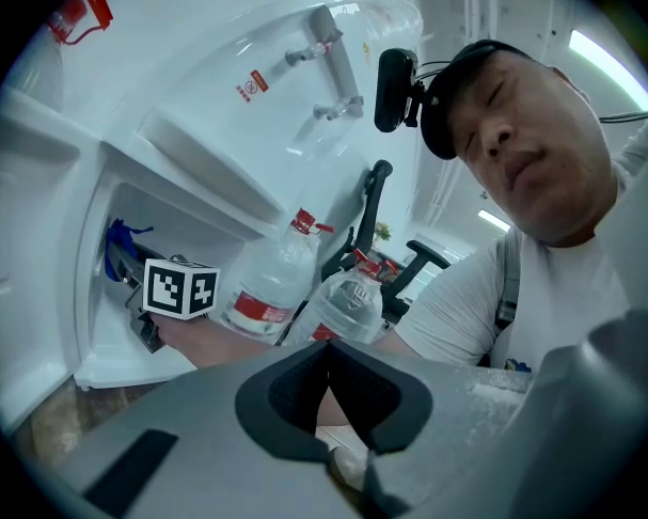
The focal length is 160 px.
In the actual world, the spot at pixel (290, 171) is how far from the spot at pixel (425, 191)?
4.033 m
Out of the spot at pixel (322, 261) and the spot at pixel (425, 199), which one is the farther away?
the spot at pixel (425, 199)
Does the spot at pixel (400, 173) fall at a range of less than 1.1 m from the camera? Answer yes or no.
no
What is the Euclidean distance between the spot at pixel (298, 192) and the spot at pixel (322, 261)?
0.728 m
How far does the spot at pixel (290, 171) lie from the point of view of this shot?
0.263 m
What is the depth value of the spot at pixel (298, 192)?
0.295 m
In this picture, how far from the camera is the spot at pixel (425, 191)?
3.173 m
